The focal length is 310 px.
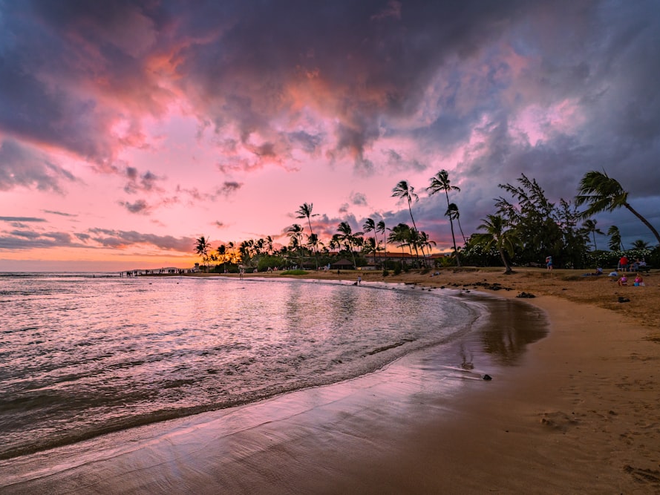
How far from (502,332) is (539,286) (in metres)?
20.3

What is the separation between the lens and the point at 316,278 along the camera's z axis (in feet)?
219

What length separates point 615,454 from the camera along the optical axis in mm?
3030

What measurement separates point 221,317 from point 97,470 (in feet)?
41.3

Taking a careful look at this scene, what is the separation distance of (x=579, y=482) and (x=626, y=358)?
5219 mm

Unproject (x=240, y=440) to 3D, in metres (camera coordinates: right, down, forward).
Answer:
(-1.06, 2.29, 3.64)

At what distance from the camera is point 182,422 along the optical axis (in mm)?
4268

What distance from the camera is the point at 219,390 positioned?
18.4 ft

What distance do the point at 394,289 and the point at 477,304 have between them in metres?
16.8

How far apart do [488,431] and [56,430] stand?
221 inches

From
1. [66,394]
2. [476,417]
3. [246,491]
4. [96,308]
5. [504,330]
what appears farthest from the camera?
[96,308]

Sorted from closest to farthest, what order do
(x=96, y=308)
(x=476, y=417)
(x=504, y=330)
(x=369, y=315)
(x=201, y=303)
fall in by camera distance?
(x=476, y=417), (x=504, y=330), (x=369, y=315), (x=96, y=308), (x=201, y=303)

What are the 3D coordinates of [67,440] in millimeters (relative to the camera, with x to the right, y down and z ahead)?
(-3354, 2472, 3816)

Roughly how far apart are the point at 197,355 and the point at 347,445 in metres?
6.09

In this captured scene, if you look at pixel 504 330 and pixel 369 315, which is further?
pixel 369 315

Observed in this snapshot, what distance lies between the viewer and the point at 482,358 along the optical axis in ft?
24.1

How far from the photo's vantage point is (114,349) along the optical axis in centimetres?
869

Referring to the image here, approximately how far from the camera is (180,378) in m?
6.30

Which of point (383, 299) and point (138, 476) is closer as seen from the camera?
point (138, 476)

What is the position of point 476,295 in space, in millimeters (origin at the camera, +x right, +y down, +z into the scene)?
(11250, 3812, 24676)

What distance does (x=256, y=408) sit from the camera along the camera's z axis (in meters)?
4.75

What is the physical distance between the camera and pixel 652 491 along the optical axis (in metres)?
2.44

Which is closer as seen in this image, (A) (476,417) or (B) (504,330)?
(A) (476,417)
